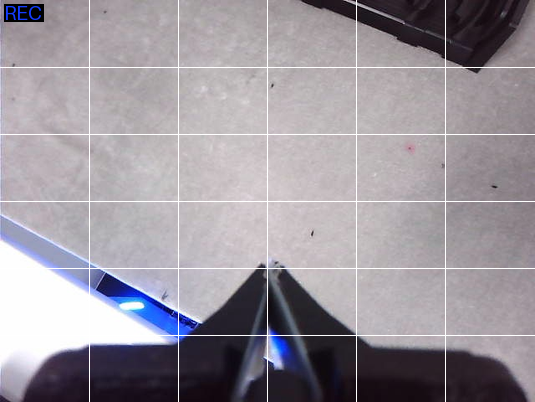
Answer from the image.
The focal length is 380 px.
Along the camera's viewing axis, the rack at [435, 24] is 39.3cm out.
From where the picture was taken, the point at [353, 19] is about 41.5cm away.
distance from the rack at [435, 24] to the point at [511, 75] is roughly 9.5cm
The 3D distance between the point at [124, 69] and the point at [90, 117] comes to 6.5cm.
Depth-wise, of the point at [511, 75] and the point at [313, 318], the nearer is the point at [313, 318].
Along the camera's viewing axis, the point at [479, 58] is 37.6cm out.
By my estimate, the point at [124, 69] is 42.3cm from the camera.
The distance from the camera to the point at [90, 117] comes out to 41.7cm.
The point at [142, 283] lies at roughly 38.6cm from the camera.
